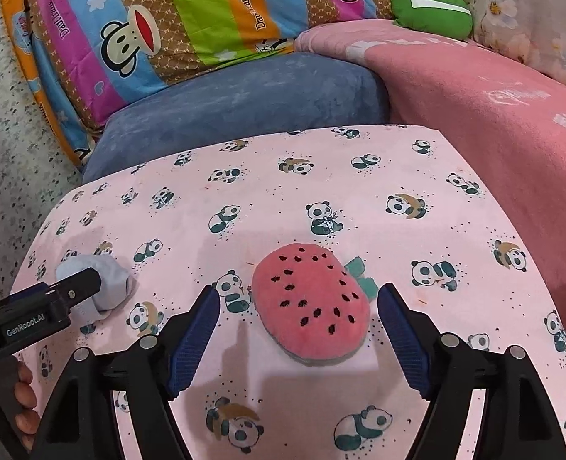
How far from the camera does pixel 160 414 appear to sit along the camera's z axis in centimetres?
4.8

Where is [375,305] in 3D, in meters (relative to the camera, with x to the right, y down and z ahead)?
(0.058, 0.048, 0.151)

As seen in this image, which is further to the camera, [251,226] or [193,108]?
[193,108]

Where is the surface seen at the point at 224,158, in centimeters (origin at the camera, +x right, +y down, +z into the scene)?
(-7.1, -8.6, 29.6)

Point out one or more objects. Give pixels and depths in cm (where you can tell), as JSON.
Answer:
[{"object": "pink blanket", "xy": [505, 131], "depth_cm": 24.1}, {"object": "sock", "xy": [106, 281], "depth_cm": 16.4}, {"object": "green plush", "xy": [430, 6]}, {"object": "pink watermelon-pattern plush", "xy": [312, 303], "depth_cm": 12.5}]

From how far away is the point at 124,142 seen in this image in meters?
0.432

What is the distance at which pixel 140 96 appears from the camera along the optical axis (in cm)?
65.0

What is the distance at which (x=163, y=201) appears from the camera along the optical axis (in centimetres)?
26.1

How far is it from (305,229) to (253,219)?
0.047 meters

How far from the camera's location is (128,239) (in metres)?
0.233

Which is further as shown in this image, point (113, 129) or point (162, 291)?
point (113, 129)

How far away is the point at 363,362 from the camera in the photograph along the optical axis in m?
0.129

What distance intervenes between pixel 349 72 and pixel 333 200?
1.527ft

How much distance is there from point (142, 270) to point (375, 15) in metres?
1.131

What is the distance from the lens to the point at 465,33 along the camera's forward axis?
1.970 ft

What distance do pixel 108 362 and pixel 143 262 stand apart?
0.157 meters

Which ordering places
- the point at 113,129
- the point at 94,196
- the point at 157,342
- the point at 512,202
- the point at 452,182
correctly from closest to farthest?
the point at 157,342, the point at 452,182, the point at 512,202, the point at 94,196, the point at 113,129

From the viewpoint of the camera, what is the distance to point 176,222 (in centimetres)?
23.4
